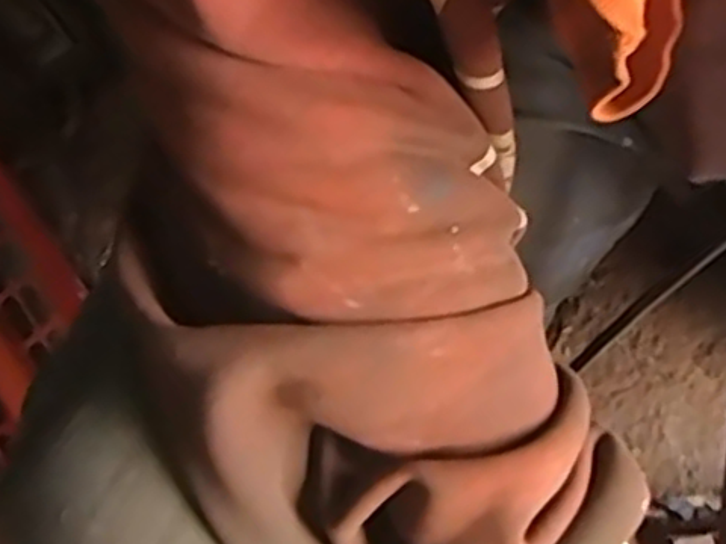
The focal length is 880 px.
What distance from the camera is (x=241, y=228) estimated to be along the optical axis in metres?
0.24

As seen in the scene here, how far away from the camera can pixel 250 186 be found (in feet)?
0.76

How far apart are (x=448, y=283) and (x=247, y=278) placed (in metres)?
0.06

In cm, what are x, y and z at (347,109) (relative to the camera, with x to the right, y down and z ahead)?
(-0.4, -4.2, 22.7)

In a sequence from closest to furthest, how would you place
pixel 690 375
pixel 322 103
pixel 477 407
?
pixel 322 103
pixel 477 407
pixel 690 375

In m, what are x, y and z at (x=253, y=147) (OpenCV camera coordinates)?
(-0.029, -0.033, 0.229)

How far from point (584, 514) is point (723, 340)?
1.282 ft

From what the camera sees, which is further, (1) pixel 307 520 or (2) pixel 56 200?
(2) pixel 56 200

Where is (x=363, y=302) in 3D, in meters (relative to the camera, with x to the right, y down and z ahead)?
(0.000, 0.008, 0.238)

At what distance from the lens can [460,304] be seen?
247 millimetres

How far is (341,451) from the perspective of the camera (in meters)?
0.26

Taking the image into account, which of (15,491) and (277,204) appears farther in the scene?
(15,491)

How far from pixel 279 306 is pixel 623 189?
0.727ft

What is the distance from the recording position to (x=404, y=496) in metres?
0.24

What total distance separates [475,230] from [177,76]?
9.3cm

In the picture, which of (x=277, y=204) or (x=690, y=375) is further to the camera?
(x=690, y=375)

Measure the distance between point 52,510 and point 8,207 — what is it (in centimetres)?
41.4

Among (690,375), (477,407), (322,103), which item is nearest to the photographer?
(322,103)

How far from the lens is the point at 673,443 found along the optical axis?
0.58 m

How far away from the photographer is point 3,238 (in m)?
0.61

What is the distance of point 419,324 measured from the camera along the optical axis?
0.24 metres

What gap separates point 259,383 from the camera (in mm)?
233

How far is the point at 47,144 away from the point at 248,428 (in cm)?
46.5
